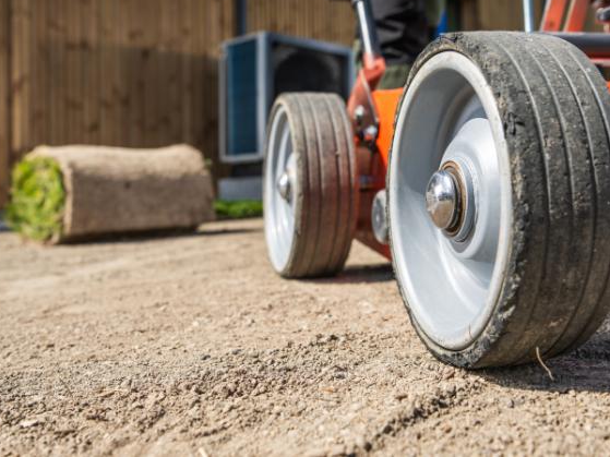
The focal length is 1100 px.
Tell me the actual length of the white wheel rim seen at x=483, y=230. Answer in a sentence.
The length of the white wheel rim seen at x=483, y=230 is about 18.9 cm.

Kindly provide the distance between the black rubber tire seen at x=548, y=195 and the white wheel rim seen at x=483, y=230. Answer in a sentence.
The black rubber tire seen at x=548, y=195 and the white wheel rim seen at x=483, y=230 sit about 6.8 cm from each other.

Please tell me the depth of the black rubber tire seen at x=548, y=195 as seen from the camera. Answer in a sentence.
The black rubber tire seen at x=548, y=195 is at a depth of 61.0 cm.

